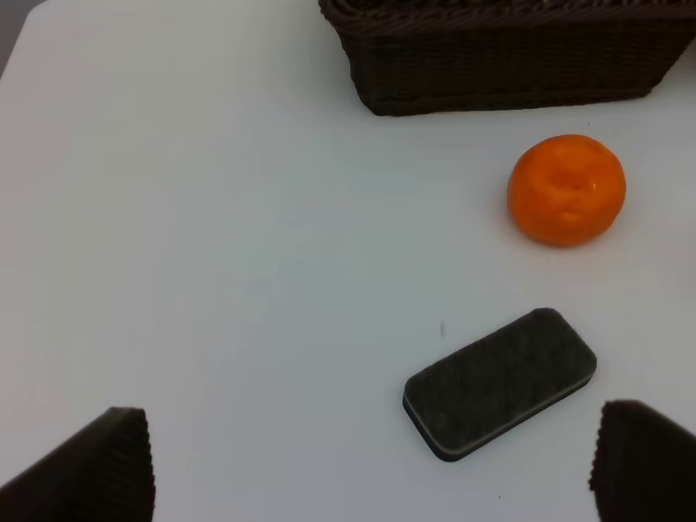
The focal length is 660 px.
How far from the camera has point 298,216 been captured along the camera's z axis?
0.47m

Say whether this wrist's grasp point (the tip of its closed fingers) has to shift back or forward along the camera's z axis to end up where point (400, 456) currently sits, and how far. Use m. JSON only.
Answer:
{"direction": "forward", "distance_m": 0.247}

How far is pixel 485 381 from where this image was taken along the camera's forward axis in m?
0.38

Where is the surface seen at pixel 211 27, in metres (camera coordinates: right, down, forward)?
(-0.125, -0.209, 0.583)

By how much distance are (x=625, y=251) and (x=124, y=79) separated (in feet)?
1.34

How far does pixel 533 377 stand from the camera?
380 mm

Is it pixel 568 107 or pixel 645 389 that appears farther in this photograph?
pixel 568 107

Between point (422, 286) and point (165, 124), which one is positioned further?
point (165, 124)

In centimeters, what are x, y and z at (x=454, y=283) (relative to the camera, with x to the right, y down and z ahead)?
(6.6, 1.2, 43.5)

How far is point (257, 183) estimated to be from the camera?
484 mm

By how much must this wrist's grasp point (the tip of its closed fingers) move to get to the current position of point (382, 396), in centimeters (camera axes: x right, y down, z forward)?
(1.3, 4.7, 26.7)

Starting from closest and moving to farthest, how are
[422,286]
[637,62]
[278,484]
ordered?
[278,484] → [422,286] → [637,62]

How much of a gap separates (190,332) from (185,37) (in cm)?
29.2

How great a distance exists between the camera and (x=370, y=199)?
47.6 centimetres

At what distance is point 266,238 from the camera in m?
0.46

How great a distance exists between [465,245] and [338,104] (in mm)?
165

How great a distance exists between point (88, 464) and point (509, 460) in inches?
12.22

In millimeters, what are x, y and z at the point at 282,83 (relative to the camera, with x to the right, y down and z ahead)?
(-59, -150, 545)

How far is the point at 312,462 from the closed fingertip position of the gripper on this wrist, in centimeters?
25.9

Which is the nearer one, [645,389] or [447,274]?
[645,389]

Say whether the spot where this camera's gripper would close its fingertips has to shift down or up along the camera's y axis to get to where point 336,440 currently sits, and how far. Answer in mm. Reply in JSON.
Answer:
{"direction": "down", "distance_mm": 69}

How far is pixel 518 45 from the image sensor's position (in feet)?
1.51

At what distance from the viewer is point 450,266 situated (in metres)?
0.44

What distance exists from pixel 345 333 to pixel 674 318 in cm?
20.9

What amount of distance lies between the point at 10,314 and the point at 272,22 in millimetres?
331

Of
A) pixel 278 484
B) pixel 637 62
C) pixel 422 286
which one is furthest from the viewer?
pixel 637 62

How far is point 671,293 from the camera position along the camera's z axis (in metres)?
0.43
